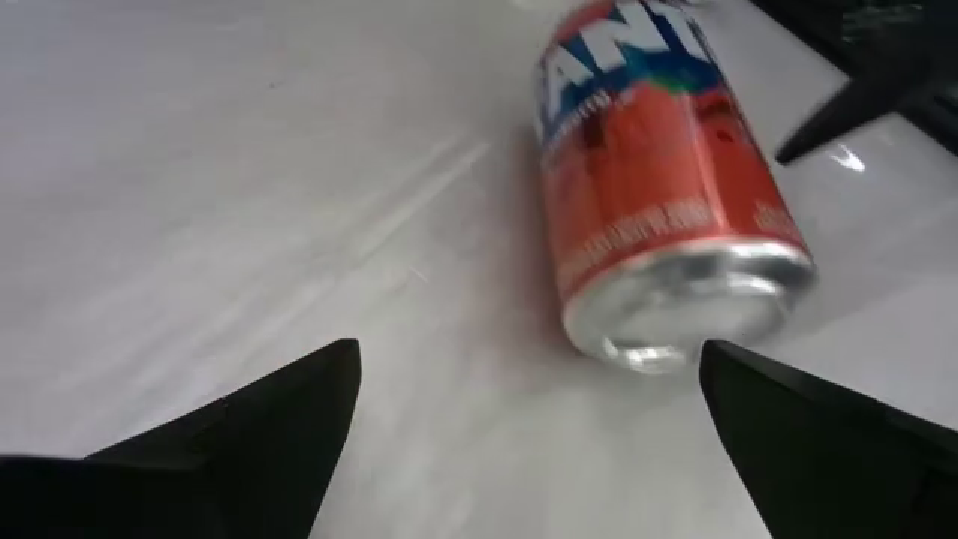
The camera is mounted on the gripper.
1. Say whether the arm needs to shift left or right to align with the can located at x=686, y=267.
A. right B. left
A.
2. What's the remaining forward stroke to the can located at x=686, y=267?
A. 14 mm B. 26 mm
A.
